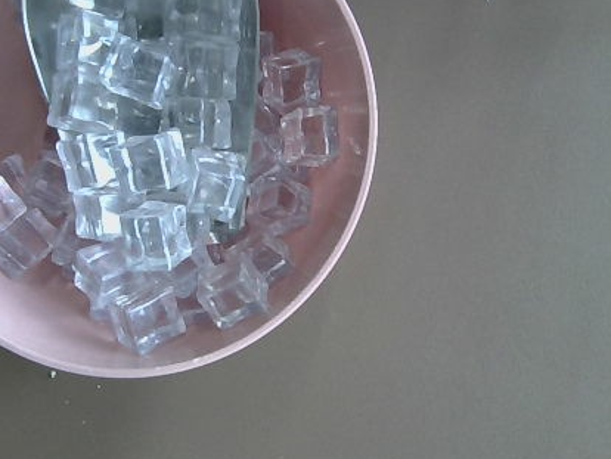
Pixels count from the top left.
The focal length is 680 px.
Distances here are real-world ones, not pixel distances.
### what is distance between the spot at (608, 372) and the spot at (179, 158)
approx. 25.1 cm

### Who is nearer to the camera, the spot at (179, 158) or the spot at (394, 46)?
the spot at (179, 158)

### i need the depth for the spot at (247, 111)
approx. 27.5 cm

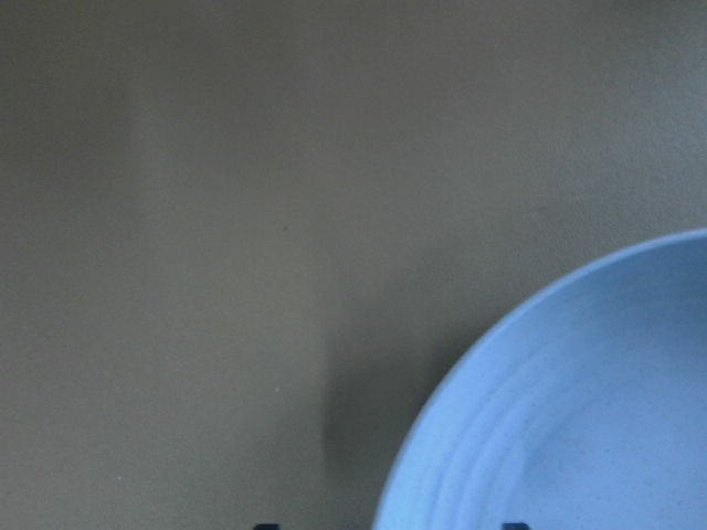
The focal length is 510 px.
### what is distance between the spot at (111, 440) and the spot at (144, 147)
approx. 10.4 cm

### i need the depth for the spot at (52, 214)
approx. 18.3 cm

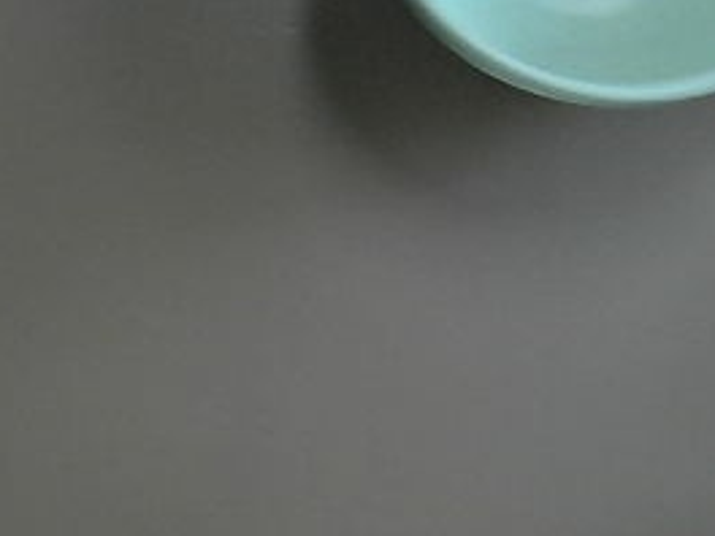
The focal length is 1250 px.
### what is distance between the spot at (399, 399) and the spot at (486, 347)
approx. 2.9 cm

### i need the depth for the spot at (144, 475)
approx. 35.3 cm

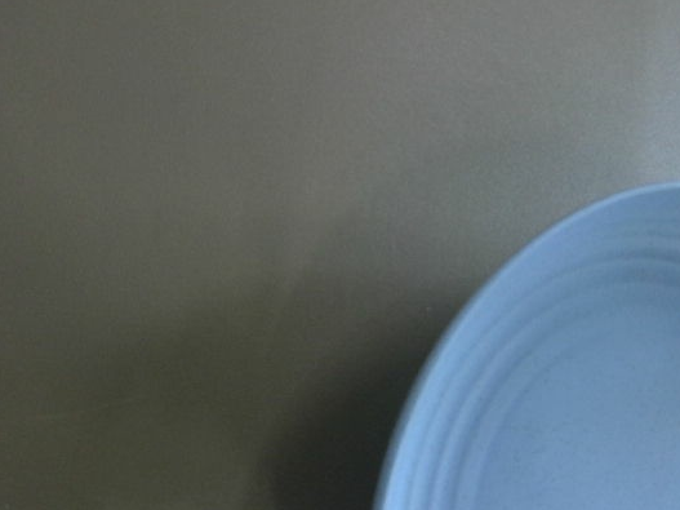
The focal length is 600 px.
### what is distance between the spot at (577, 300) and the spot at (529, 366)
approx. 2.6 cm

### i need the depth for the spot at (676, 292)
approx. 20.9 cm

